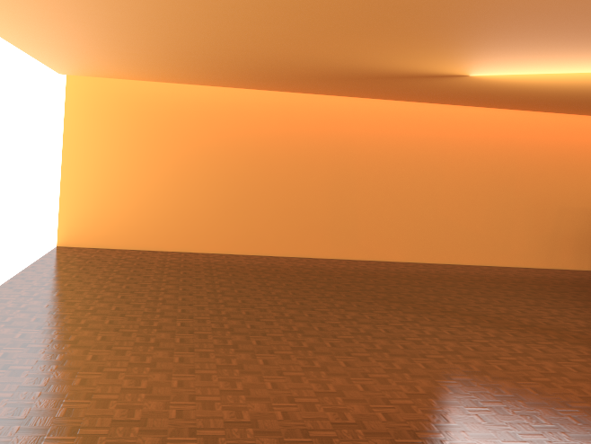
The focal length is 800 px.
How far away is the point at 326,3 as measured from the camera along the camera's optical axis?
341cm

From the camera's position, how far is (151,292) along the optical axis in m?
5.87

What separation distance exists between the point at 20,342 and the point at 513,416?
8.09 feet

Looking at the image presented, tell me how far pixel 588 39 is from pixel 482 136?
4885 mm

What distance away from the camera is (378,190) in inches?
339

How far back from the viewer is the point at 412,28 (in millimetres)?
3885

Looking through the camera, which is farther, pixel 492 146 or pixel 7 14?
pixel 492 146

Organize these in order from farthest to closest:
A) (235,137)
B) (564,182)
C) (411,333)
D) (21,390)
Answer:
(564,182)
(235,137)
(411,333)
(21,390)

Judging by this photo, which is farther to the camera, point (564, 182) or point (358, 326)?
point (564, 182)

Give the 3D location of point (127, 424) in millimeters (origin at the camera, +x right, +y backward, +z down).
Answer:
(-627, -3027, 754)

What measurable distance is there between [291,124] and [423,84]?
2.32 meters

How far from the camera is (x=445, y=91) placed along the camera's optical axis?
22.5ft

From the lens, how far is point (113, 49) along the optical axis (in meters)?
5.52

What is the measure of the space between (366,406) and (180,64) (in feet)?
11.7

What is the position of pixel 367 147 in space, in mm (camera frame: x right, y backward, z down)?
(782, -8568, -802)

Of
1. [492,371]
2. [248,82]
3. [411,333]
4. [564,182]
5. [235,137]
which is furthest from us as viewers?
[564,182]

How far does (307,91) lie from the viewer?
7726mm

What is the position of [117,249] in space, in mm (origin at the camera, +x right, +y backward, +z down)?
(-1836, -8278, 279)

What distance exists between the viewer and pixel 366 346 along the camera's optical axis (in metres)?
4.55

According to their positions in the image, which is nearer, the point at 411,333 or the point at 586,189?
the point at 411,333

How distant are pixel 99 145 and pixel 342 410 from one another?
555 cm

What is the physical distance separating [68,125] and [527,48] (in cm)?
528

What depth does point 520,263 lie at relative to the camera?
890cm
